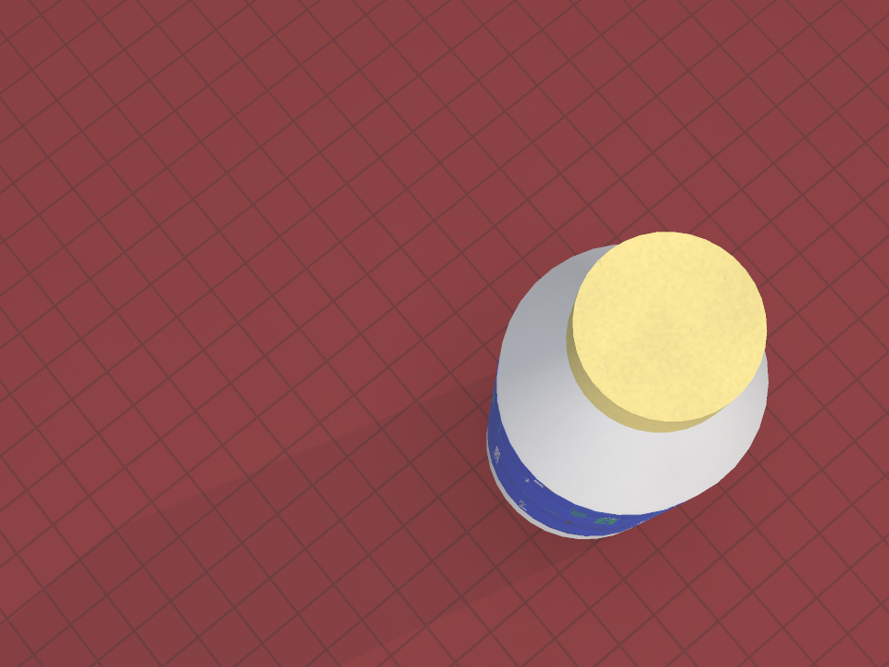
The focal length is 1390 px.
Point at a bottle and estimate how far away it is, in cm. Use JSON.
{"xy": [627, 384], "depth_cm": 21.3}
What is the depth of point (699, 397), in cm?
21.2
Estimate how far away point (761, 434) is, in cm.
35.6
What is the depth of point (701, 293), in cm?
21.5
